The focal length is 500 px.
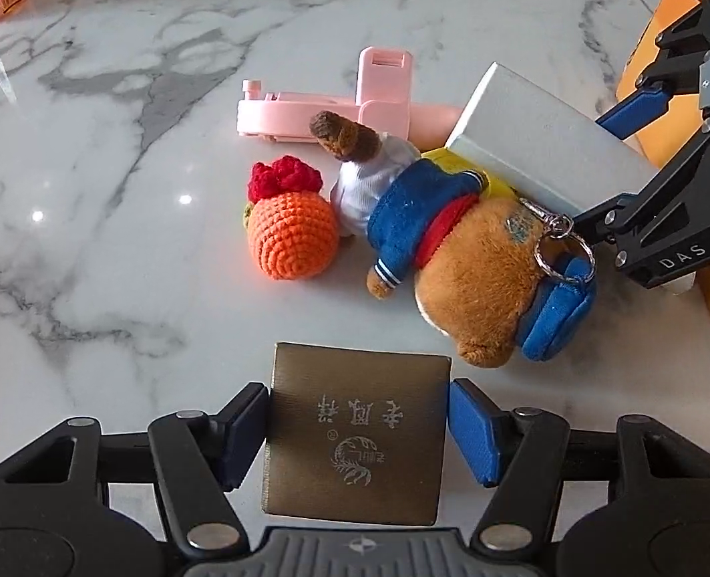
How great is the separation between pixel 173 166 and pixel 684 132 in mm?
318

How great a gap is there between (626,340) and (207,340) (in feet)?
0.692

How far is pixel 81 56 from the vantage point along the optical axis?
1.041ft

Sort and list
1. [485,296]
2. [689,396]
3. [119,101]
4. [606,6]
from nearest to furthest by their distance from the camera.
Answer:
[485,296], [689,396], [119,101], [606,6]

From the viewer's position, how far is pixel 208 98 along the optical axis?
0.970 feet

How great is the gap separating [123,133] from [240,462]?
245 millimetres

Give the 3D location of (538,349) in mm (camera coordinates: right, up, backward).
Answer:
(72, -24, -185)

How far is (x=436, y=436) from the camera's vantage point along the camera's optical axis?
0.146m

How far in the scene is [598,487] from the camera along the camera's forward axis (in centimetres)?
19.7

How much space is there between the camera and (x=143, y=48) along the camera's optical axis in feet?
1.055

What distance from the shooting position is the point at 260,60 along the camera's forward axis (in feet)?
1.042

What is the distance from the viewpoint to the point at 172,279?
233 millimetres

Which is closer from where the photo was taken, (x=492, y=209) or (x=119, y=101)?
(x=492, y=209)

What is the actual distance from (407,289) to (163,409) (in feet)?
0.414

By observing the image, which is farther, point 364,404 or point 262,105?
point 262,105

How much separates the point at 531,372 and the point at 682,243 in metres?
0.102

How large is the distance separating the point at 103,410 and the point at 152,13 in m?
0.325

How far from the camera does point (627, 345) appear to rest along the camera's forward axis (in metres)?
0.233

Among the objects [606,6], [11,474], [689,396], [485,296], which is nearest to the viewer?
[11,474]

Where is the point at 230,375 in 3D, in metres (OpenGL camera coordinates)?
(-0.055, -0.039, -0.214)

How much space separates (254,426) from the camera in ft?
0.424

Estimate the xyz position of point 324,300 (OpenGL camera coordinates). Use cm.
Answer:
(-1.4, -0.6, -23.4)

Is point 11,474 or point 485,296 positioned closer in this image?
point 11,474
